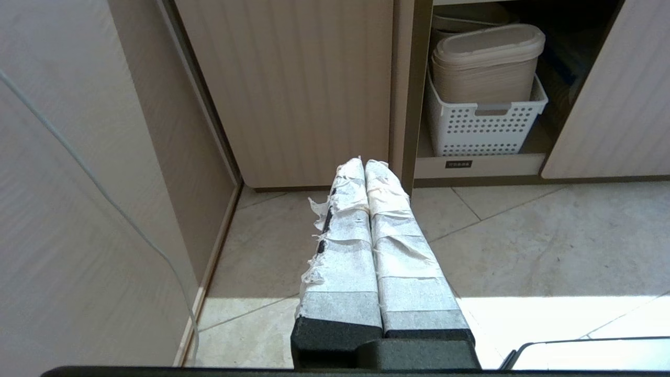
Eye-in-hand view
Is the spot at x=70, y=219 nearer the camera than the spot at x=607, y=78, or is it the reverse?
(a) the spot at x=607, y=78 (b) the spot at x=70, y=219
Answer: (b) the spot at x=70, y=219
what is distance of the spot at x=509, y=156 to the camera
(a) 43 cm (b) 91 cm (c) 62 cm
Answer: (b) 91 cm
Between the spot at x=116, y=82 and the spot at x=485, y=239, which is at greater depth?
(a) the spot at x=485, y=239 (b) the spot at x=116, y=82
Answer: (a) the spot at x=485, y=239
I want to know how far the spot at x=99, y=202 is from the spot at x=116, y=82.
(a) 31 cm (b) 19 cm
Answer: (b) 19 cm
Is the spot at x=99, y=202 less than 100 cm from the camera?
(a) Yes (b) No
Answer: (a) Yes
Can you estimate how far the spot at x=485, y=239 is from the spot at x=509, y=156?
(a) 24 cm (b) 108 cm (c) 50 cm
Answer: (a) 24 cm
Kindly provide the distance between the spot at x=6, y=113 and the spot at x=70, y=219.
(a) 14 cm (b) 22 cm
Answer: (a) 14 cm
